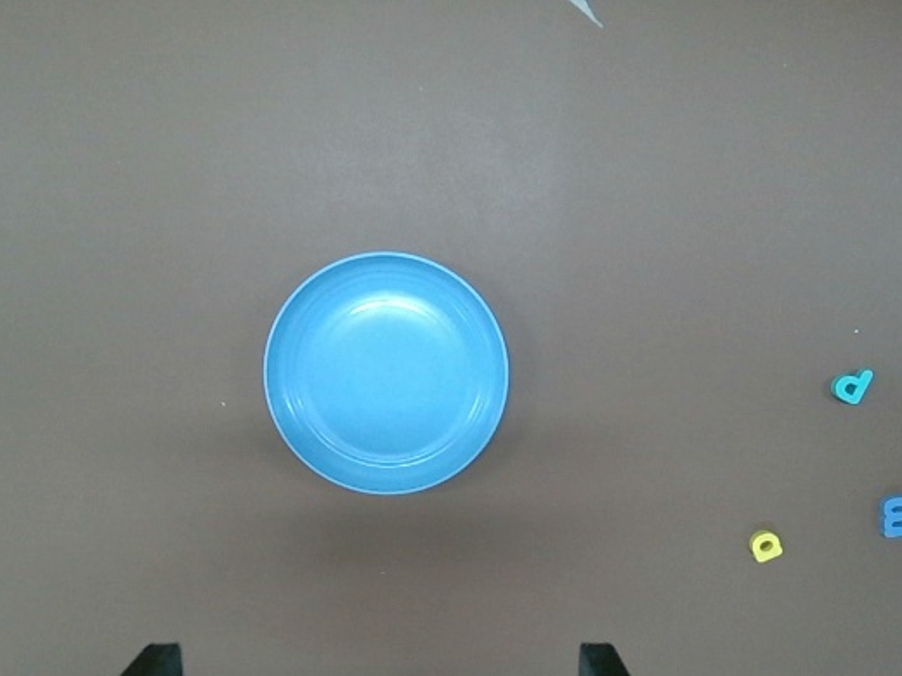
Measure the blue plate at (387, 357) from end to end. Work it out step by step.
Real size ≈ 19.5 cm
Edge pixels: (264, 373), (507, 373)
Size in pixels = 507 - 264 = 243 px
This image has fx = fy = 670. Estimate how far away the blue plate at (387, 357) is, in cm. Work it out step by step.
Depth = focal length * real size / size in pixels = 670 * 19.5 / 243 = 53.8 cm
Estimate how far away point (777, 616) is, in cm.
60.5
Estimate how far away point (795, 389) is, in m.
0.569
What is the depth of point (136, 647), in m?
0.606
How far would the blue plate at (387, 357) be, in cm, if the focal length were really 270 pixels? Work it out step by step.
Depth = focal length * real size / size in pixels = 270 * 19.5 / 243 = 21.7 cm
